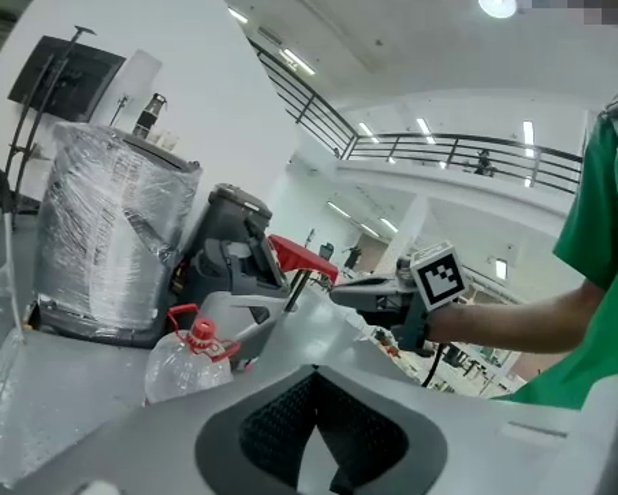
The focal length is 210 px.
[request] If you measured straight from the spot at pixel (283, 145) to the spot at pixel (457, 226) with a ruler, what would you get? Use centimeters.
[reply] 376.1 centimeters
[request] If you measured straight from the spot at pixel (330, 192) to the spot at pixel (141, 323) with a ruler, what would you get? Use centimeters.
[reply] 603.7 centimeters
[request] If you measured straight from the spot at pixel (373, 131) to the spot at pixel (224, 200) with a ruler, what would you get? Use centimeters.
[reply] 786.7 centimeters
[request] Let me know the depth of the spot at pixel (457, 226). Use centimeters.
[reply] 379.4 centimeters
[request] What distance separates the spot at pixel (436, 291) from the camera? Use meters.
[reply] 0.231 meters
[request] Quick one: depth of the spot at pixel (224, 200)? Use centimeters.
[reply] 161.6 centimeters
